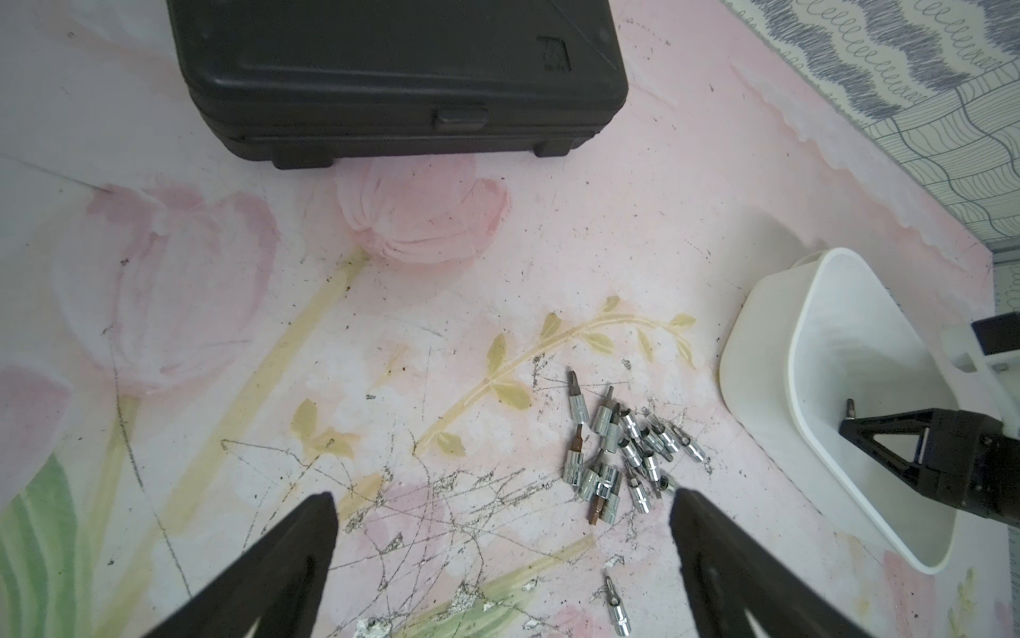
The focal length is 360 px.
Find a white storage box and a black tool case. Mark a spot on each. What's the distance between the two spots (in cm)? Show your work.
White storage box: pixel (823, 344), depth ≈ 36.4 cm
Black tool case: pixel (316, 81), depth ≈ 15.2 cm
Difference in the image plane ≈ 42.3 cm
Depth difference = 36.4 − 15.2 = 21.2 cm
Total distance = √(difference in the image plane² + depth difference²) = √(42.3² + 21.2²) = 47.3 cm
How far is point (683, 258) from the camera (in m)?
0.311
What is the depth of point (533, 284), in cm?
25.2
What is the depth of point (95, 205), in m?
0.168
